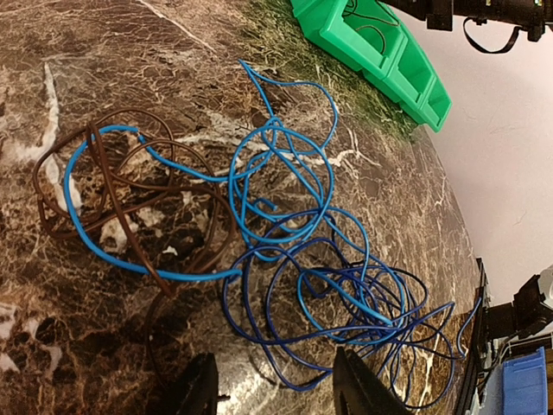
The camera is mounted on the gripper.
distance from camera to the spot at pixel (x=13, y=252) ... 7.1 centimeters
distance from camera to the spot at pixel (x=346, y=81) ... 30.9 centimeters
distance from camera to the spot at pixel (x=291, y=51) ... 24.3 centimeters
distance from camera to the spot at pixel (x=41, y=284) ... 7.5 centimeters
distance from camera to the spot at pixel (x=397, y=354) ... 19.7 centimeters
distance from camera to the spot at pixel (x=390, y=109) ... 39.1 centimeters
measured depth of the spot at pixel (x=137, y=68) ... 12.7 centimeters
